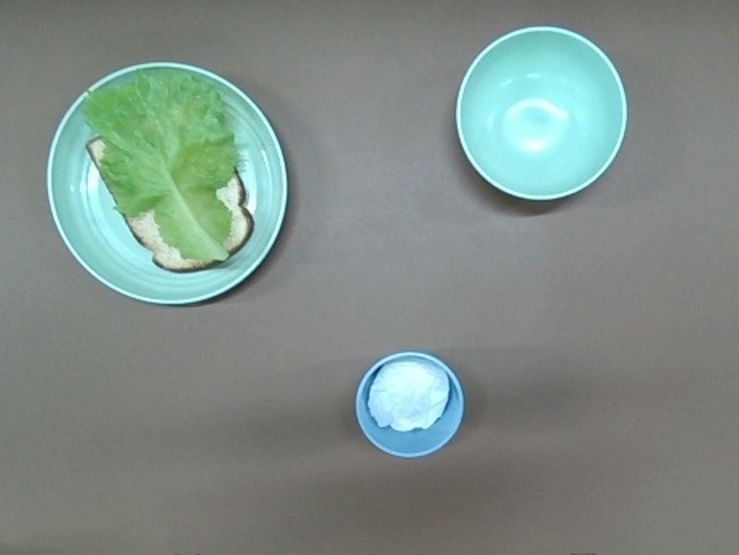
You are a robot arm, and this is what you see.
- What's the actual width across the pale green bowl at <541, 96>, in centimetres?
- 13 centimetres
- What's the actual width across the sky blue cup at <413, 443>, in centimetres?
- 9 centimetres
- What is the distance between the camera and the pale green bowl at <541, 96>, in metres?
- 0.52 metres
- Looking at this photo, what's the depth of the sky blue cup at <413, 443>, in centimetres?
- 50 centimetres
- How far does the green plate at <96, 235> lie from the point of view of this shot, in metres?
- 0.53 metres
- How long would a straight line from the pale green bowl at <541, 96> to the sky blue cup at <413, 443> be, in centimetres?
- 31 centimetres
